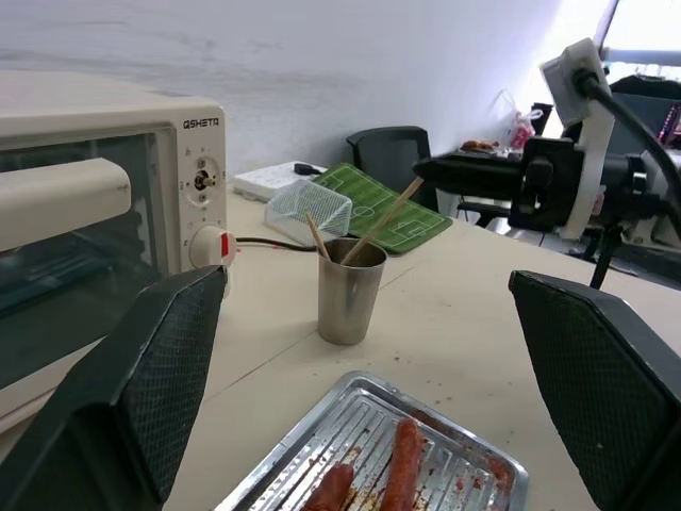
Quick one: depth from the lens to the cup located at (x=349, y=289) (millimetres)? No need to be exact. 367 mm
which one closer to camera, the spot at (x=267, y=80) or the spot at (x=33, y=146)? the spot at (x=33, y=146)
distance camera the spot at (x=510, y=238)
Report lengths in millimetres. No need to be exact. 721 mm
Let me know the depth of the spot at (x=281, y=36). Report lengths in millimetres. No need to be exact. 788 mm
